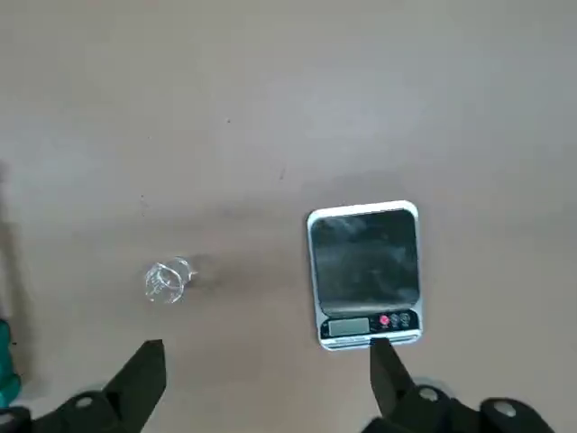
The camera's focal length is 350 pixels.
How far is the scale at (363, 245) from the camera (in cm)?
47.7
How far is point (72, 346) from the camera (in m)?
0.500
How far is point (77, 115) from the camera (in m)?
0.451
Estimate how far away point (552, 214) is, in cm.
48.1
